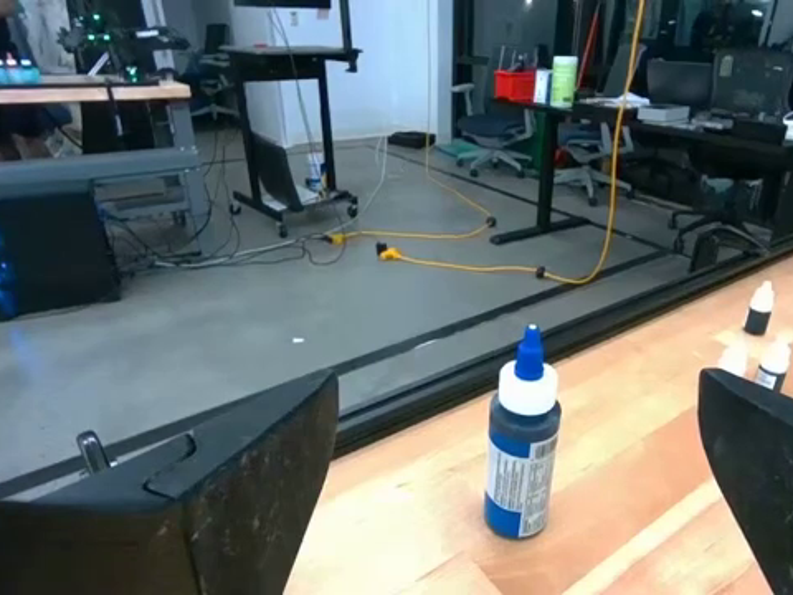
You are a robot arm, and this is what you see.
lateral/vertical alignment correction for the blue-capped bottle near (524,407)
Roughly is fine. Reply in plain English.
=> Move 13 mm right and 72 mm down to align with the blue-capped bottle near (524,407).
How far must the end effector move forward until its tips are level with the blue-capped bottle near (524,407)? Roughly is fine. Reply in plain English.
=> Approximately 117 mm.
